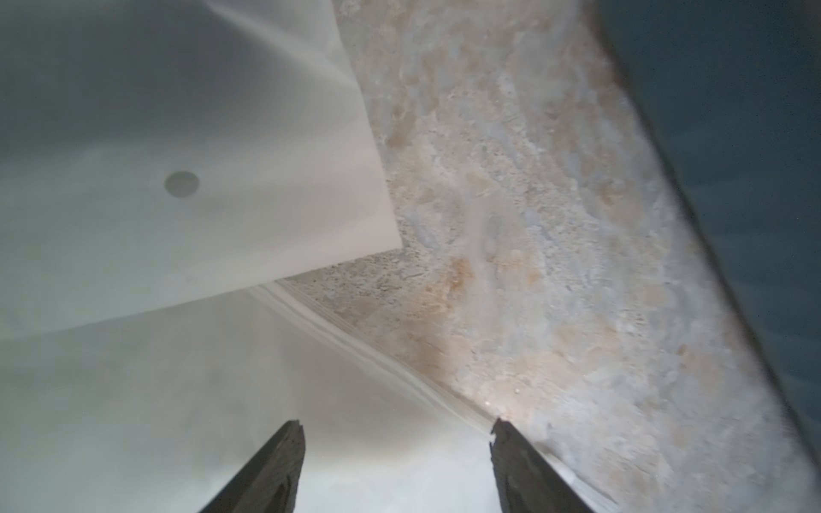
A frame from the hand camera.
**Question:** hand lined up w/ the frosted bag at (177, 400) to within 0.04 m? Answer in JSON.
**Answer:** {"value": false}

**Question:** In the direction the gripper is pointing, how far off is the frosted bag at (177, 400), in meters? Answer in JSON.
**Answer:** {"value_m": 0.010}

